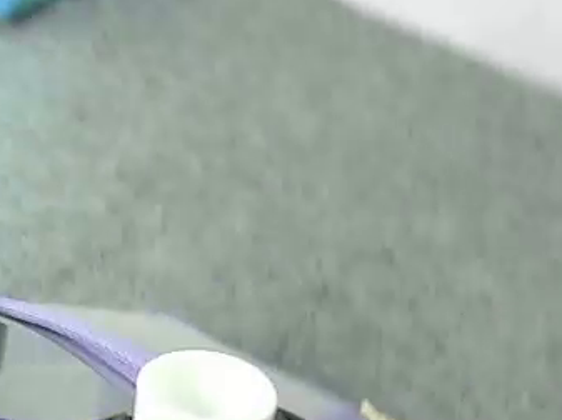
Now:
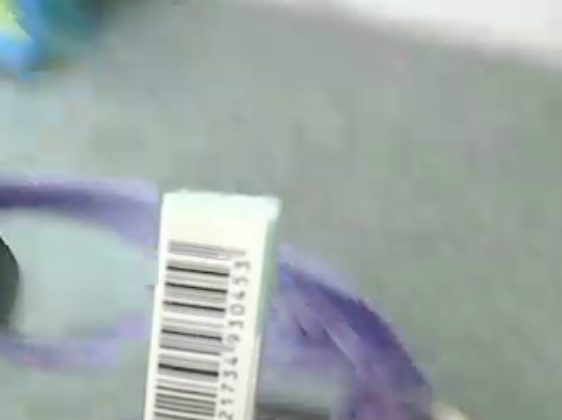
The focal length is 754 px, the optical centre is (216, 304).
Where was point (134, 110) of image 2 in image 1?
[113, 77]
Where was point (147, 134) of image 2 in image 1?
[125, 104]
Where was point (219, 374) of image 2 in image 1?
moved
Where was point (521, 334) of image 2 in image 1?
[450, 346]
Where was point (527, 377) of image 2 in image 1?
[451, 387]
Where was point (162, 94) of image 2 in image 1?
[142, 62]
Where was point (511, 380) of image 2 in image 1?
[436, 389]
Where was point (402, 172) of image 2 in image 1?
[364, 175]
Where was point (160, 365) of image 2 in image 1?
moved
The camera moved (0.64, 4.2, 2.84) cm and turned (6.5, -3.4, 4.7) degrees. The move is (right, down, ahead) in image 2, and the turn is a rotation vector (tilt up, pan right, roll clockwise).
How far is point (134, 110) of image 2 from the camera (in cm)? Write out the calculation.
Match in image 1: (113, 77)
Lens distortion: small
Without the rotation = (113, 77) rotated by (-6.5, 3.4, -4.7) degrees = (146, 176)
Shift in y = 176 - 110 = 66 px
Pixels from centre = 176 - 304 = -128 px
Depth = (focal length * move down - pixels from centre * move ahead) / shift = (754 * 4.2 - (-128) * 2.84) / 66 = (3166.8 - (-363.52)) / 66 = 3530.32 / 66 = 53.5 cm
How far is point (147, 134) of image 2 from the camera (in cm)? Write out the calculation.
Match in image 1: (125, 104)
Lens distortion: small
Without the rotation = (125, 104) rotated by (-6.5, 3.4, -4.7) degrees = (160, 200)
Shift in y = 200 - 134 = 66 px
Pixels from centre = 200 - 304 = -104 px
Depth = (focal length * move down - pixels from centre * move ahead) / shift = (754 * 4.2 - (-104) * 2.84) / 66 = (3166.8 - (-295.36)) / 66 = 3462.16 / 66 = 52.5 cm
